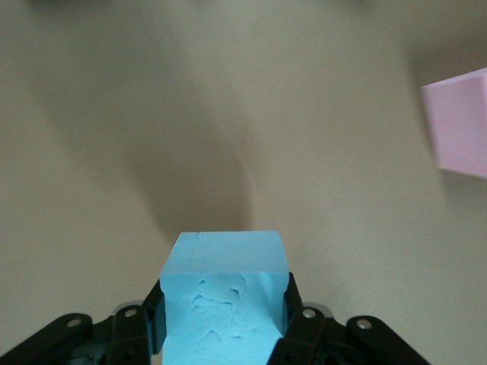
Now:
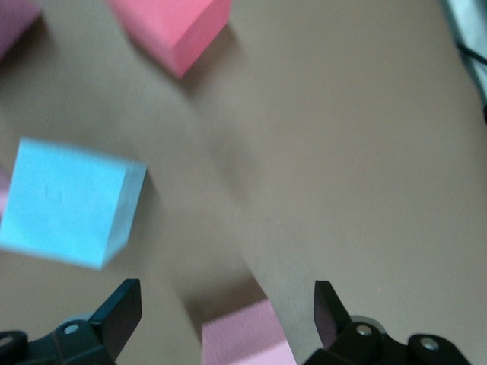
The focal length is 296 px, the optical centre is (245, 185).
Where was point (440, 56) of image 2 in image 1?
out of view
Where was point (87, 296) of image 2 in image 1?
[300, 35]
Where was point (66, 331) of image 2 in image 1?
on the gripper
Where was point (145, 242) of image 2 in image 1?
out of view
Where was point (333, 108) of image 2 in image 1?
out of view
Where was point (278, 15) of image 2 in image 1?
out of view
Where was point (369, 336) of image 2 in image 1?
on the gripper
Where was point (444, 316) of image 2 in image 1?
out of view
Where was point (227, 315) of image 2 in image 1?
[450, 76]
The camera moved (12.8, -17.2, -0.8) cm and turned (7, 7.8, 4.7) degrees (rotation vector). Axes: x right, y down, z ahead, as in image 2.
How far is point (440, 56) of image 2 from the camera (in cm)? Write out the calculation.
Same point in image 1: out of view, so can't triangulate
Depth: about 25.3 cm
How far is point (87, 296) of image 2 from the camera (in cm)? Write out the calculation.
Same point in image 1: (300, 35)
Lens distortion: small
Corrected for the turn = (300, 35) rotated by (-7, -7.8, -4.7) degrees = (247, 77)
Disparity in y = 77 - 296 = -219 px
Pixels from centre = 77 - 185 = -108 px
Depth = (focal length * move down - pixels from centre * move ahead) / disparity = (296 * (-17.2) - (-108) * (-0.8)) / (-219) = (-5091.2 - 86.4) / (-219) = -5177.6 / (-219) = 23.6 cm
